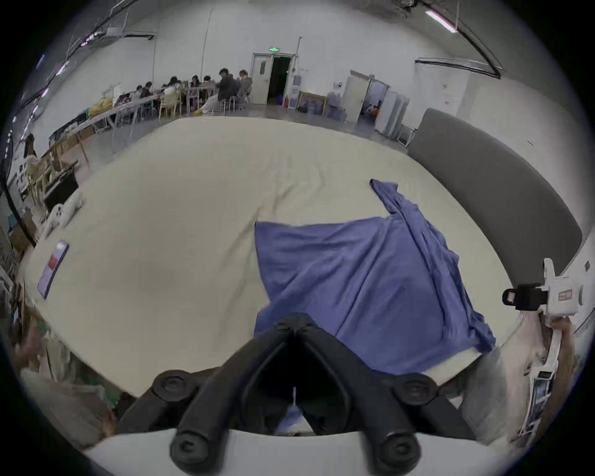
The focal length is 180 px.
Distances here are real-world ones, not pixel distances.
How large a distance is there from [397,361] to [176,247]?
1.358 ft

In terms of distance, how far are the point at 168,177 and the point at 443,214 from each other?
3.340 ft

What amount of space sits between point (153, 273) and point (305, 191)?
0.389 meters

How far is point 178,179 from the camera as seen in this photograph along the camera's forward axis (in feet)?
1.333

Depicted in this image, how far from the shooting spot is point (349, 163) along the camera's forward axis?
2.213 ft

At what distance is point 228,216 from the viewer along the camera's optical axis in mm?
340

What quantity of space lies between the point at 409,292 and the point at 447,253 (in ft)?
0.770

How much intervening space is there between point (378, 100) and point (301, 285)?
8748 mm

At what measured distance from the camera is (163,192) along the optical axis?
1.170 feet

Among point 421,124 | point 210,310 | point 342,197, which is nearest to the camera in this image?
point 210,310

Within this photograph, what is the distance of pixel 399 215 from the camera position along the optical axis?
1.474 ft

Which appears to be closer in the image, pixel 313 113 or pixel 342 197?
pixel 342 197

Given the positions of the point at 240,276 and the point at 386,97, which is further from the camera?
the point at 386,97

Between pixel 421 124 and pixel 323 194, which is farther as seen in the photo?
pixel 421 124

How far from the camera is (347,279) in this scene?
28.5 centimetres

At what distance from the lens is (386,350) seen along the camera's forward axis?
0.699 ft

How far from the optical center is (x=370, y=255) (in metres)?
0.332

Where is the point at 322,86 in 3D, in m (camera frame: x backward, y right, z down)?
(-4.872, 0.902, -5.602)

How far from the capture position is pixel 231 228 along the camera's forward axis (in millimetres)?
320

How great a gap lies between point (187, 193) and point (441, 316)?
63.3 cm

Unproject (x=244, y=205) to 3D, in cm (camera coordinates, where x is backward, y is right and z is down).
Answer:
(-37.2, -11.8, -7.3)

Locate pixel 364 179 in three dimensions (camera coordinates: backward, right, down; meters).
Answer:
(-0.595, 0.247, -0.218)

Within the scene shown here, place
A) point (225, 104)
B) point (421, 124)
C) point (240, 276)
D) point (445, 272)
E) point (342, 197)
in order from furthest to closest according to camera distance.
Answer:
1. point (225, 104)
2. point (421, 124)
3. point (342, 197)
4. point (445, 272)
5. point (240, 276)
